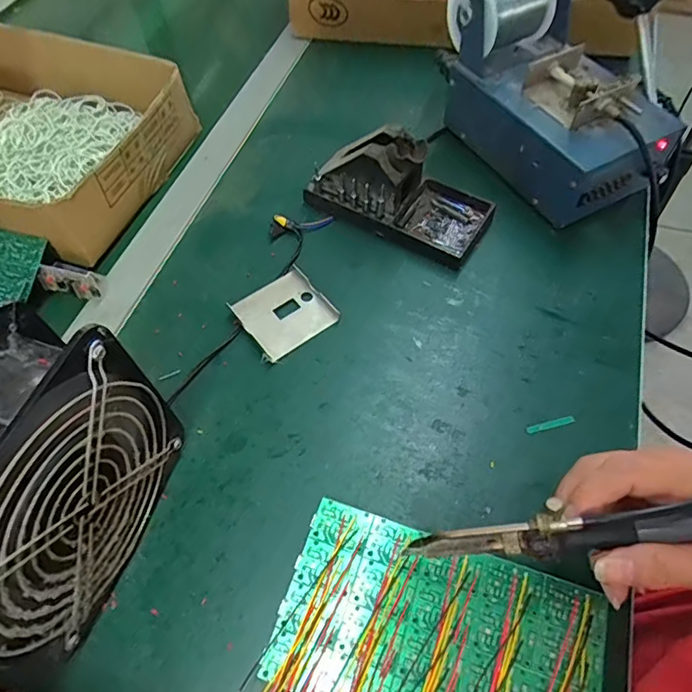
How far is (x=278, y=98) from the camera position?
0.574m

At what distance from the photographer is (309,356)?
40.2 cm

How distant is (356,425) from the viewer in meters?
0.373

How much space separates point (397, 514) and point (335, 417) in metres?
0.081

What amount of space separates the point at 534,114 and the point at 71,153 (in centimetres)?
45.5

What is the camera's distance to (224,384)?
0.392m

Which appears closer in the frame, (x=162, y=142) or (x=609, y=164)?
(x=609, y=164)

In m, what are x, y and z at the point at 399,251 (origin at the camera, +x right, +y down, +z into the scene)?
(0.048, -0.086, 0.465)

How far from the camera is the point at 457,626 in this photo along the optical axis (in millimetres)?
290

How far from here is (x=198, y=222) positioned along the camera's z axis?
0.488 metres

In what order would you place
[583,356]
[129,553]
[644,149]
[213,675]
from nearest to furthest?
[213,675]
[129,553]
[583,356]
[644,149]

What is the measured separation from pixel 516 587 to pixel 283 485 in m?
0.157

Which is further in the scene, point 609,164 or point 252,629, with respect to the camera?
point 609,164

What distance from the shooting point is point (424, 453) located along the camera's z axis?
1.174 feet

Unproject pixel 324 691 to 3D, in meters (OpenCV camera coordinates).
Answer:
(-0.011, 0.186, 0.276)

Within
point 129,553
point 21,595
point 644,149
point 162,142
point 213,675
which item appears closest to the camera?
point 21,595

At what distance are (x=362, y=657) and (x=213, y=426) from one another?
0.180 m

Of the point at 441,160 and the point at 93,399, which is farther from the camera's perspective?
the point at 441,160

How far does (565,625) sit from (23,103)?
2.432 feet

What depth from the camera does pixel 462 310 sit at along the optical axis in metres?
0.424

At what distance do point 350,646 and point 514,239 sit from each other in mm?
350

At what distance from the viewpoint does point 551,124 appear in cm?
45.3

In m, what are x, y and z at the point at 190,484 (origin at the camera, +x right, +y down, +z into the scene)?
(-0.107, 0.095, 0.352)
